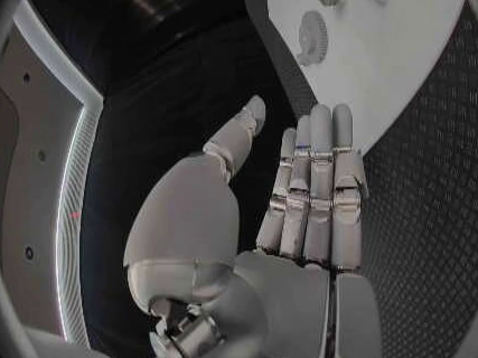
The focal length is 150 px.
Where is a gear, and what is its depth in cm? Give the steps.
Pixel: (312, 34)
Endpoints: (310, 64), (316, 10)
Span in pixels = sqrt((316 - 310)^2 + (64 - 10)^2) = 54 px
True span ≈ 6.2 cm
Depth = focal length * true span / span in pixels = 150 * 6.2 / 54 = 17.2 cm
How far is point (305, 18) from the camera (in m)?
0.166
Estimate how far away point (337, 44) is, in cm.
14.2
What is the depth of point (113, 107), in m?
1.071
